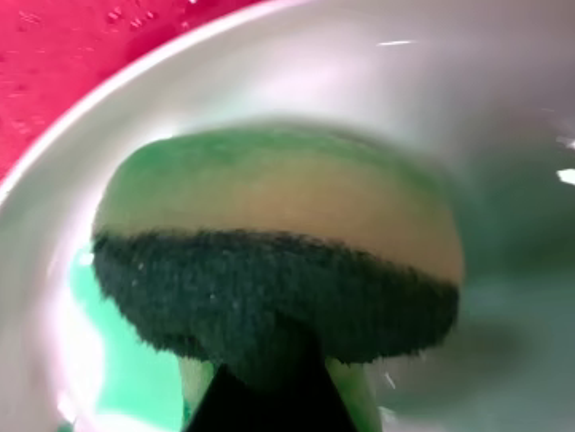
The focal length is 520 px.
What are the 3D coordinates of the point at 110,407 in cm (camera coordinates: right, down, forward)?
(-4.4, 4.8, 13.0)

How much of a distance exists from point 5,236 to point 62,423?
53 millimetres

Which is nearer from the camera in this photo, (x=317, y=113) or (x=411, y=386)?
(x=317, y=113)

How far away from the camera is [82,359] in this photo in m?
0.12

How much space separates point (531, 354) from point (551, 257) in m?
0.03

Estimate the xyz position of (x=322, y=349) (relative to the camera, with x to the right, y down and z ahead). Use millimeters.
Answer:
(6, 22, 87)

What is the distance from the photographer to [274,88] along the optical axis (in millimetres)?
92

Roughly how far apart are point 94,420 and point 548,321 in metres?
0.11

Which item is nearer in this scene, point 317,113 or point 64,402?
point 317,113

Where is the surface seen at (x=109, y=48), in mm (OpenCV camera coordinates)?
(-32, -30, 89)

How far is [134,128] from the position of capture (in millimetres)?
96

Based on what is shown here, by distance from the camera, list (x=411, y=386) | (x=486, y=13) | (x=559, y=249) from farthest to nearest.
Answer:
(x=411, y=386) > (x=559, y=249) > (x=486, y=13)

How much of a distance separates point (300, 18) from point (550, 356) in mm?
97

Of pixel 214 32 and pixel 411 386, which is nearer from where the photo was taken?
pixel 214 32

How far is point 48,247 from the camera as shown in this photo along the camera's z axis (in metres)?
0.11

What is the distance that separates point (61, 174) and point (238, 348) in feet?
0.17

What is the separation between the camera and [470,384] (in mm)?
128

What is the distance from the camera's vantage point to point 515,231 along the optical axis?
4.15 inches

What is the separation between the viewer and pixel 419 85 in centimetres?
9.1

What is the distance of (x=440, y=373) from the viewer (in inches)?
4.96

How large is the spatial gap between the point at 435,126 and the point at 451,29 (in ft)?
0.06

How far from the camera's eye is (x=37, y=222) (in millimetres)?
106

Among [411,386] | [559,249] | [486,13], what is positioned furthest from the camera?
[411,386]
